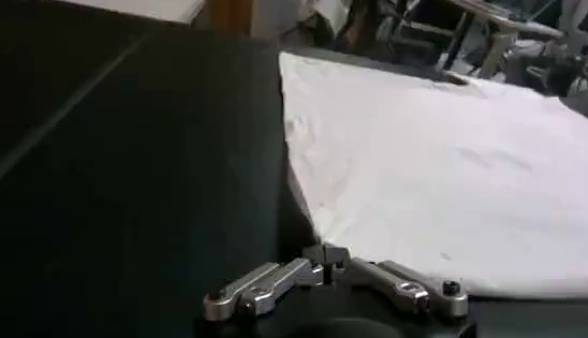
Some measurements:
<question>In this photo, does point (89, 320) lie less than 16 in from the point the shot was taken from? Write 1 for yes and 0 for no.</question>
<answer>1</answer>
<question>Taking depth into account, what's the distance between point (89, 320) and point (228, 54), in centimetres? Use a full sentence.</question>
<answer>The direct distance between point (89, 320) and point (228, 54) works out to 45.9 cm.</answer>
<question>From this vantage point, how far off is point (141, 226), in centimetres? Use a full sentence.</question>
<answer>Point (141, 226) has a depth from the camera of 27.0 cm.</answer>
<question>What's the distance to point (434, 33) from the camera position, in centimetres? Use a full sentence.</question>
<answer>Point (434, 33) is at a depth of 370.2 cm.</answer>
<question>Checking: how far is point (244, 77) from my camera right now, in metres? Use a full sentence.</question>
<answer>Point (244, 77) sits 0.517 m from the camera.</answer>
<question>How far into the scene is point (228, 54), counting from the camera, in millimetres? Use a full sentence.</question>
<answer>Measured from the camera, point (228, 54) is 577 mm away.</answer>
